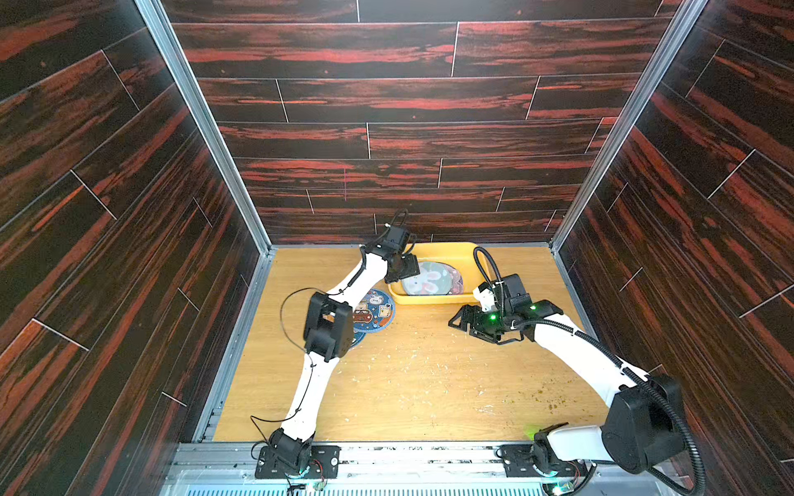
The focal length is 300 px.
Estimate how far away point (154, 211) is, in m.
0.694
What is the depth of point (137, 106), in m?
0.651
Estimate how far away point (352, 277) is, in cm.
67.7
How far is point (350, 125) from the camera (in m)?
0.875
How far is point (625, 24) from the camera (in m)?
0.702
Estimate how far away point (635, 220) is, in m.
0.836
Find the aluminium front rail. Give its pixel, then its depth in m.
(191, 470), 0.740 m
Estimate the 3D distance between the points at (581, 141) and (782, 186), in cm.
48.3
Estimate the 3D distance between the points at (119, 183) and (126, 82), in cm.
21.2
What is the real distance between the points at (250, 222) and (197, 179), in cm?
28.7
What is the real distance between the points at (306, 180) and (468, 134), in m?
0.531
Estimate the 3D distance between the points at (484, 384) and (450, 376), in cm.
9.9
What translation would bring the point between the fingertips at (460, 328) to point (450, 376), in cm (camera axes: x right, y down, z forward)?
-1.7, 14.9, 4.4
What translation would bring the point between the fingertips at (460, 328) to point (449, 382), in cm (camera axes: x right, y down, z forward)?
-2.2, 16.2, 3.6
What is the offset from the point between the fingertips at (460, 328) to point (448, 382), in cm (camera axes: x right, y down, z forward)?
-2.8, 16.2, 3.3
